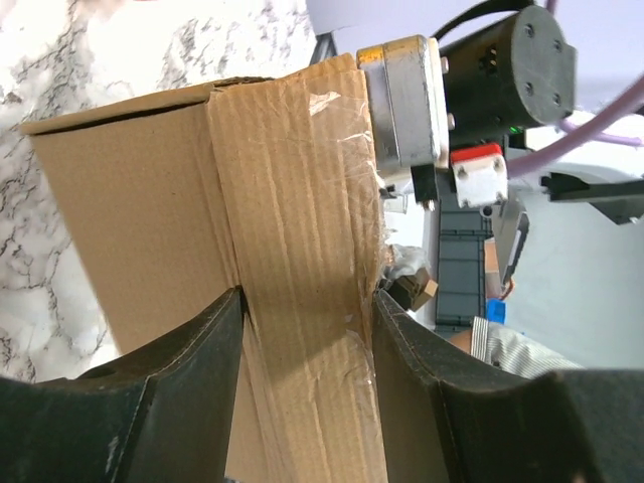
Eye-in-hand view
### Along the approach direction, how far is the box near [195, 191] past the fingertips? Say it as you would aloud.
twenty-six millimetres

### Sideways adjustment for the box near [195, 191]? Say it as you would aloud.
forty millimetres to the left

